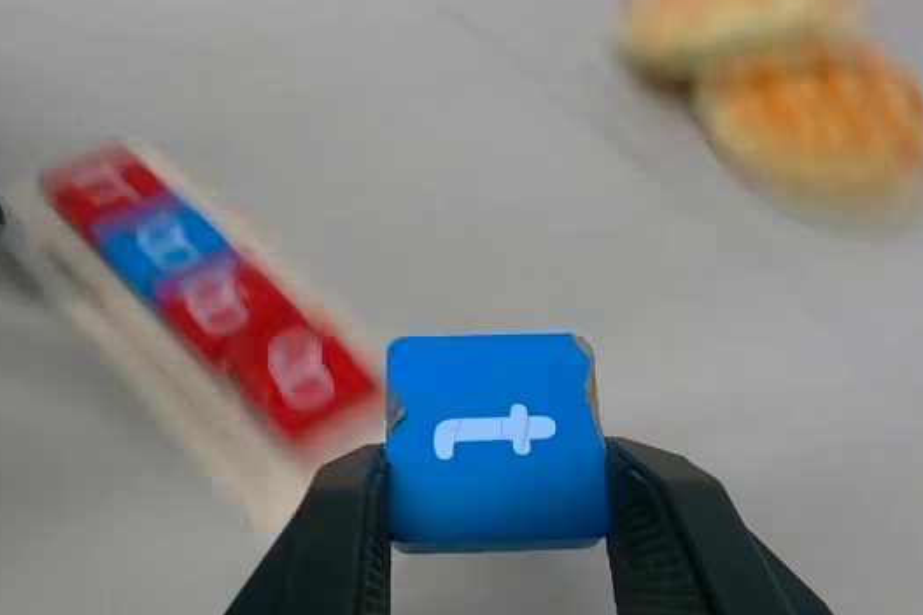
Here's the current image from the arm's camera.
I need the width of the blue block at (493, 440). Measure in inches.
1.2
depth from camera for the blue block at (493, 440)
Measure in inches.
3.7
